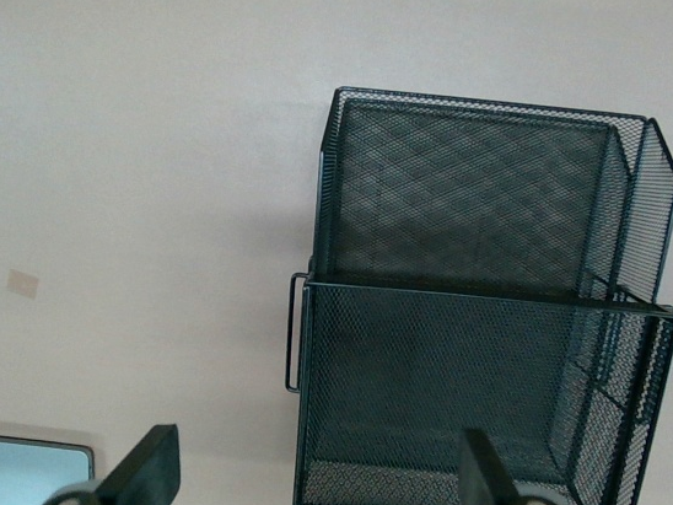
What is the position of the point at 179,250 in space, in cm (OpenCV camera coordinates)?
(-15.4, -0.2, 47.3)

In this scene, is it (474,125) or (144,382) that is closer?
(474,125)

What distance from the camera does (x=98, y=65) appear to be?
0.45 metres

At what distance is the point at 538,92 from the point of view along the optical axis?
421 mm

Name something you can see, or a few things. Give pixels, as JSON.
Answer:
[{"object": "mesh basket", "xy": [486, 301]}]

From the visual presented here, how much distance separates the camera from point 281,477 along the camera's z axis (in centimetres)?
51.0

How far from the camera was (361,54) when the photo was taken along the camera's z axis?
0.43 m

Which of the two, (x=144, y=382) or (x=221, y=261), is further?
(x=144, y=382)

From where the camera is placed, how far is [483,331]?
460 mm

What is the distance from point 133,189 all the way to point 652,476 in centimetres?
60.7

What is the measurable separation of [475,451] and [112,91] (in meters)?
0.45

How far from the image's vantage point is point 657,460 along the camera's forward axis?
0.47 m

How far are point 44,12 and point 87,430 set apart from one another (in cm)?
41.7

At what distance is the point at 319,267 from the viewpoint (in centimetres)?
36.0

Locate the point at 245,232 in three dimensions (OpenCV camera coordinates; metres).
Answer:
(-0.088, -0.019, 0.465)

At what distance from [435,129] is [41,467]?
0.55 metres

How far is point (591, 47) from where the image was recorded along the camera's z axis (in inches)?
16.20

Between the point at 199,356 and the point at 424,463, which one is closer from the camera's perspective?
the point at 424,463
